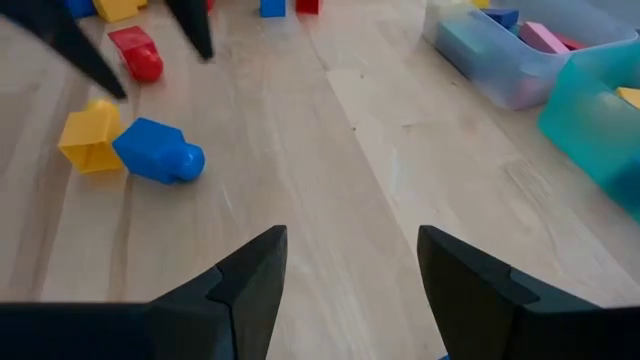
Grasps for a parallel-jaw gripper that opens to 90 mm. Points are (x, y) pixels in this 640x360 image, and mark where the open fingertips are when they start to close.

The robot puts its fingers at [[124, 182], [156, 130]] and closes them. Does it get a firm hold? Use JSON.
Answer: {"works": true}

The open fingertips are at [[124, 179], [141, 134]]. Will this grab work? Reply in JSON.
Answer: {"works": true}

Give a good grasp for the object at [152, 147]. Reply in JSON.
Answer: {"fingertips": [[70, 165], [191, 138]]}

